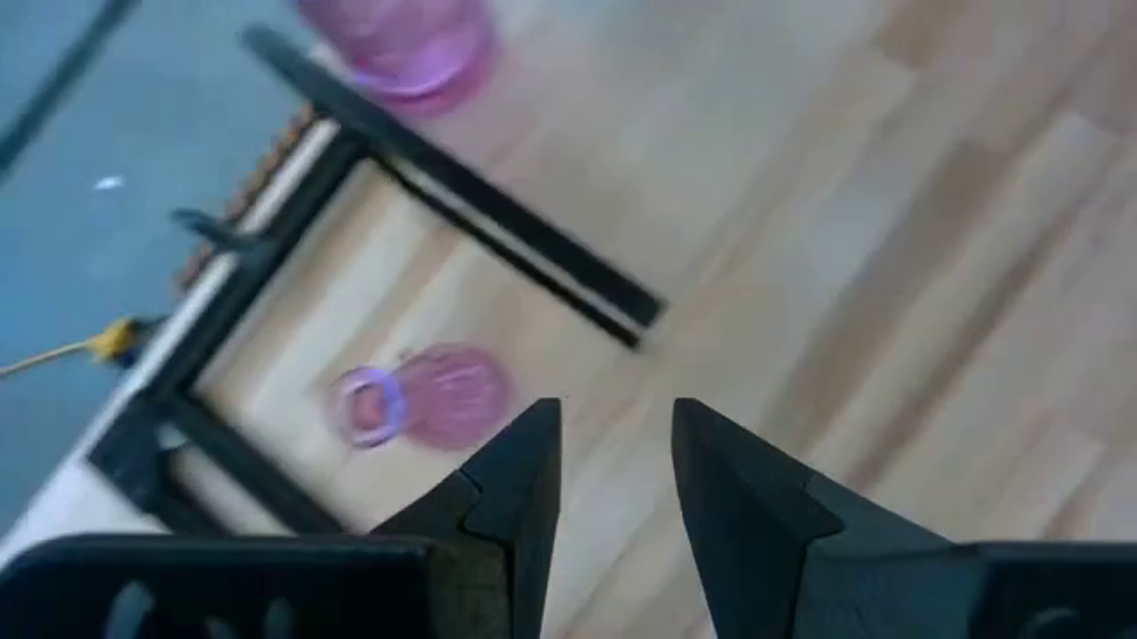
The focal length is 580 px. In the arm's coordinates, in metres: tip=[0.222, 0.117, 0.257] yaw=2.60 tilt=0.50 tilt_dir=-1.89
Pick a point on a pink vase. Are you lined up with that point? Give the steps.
Pink vase: at (416, 45)
Where the gripper would land: (641, 411)
Gap right in the picture ~ -0.076 m
Gap up in the picture ~ 0.134 m
Picture right, in the arm's axes = (cos(yaw), sin(yaw)) = (cos(2.60), sin(2.60)) = (-0.857, 0.516)
Picture up, in the arm's axes = (-sin(yaw), cos(yaw)) = (-0.516, -0.857)
Move = gap right * picture right + gap up * picture up = -0.076 * (-0.857, 0.516) + 0.134 * (-0.516, -0.857) = (-0.004, -0.154) m
New position = tip + move = (0.222, 0.117) + (-0.004, -0.154) = (0.218, -0.037) m
Distance to move = sqrt((-0.004)**2 + (-0.154)**2) = 0.154 m
Lined up (within 0.02 m)? 0.154 >= 0.02, so no
